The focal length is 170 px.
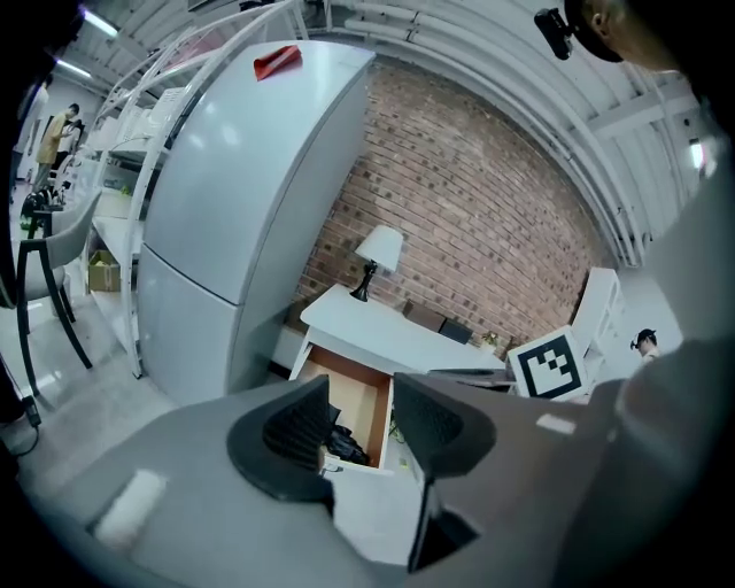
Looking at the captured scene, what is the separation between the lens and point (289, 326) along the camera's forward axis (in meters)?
1.046

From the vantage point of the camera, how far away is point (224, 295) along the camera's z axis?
1.244 ft

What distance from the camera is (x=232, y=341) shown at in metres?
0.426

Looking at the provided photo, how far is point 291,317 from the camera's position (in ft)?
3.395

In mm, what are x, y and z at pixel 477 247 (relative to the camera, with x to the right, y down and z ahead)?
(714, -284, 979)

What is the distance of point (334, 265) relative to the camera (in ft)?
3.238

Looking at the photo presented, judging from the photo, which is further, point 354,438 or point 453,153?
point 453,153

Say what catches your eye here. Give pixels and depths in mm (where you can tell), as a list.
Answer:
- drawer (358, 393): 558 mm
- umbrella (339, 445)

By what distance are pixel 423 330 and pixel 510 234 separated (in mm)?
932

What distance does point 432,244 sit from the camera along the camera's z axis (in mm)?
973

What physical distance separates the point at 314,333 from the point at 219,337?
28.3 centimetres

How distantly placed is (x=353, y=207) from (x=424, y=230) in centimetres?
43.3

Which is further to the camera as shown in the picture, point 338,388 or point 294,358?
point 294,358

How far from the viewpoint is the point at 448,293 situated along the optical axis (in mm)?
1029

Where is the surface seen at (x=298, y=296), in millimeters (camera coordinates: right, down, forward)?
(-409, 31, 1015)

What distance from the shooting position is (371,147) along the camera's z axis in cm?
86.3

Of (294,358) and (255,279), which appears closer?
(255,279)

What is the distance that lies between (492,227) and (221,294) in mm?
1412
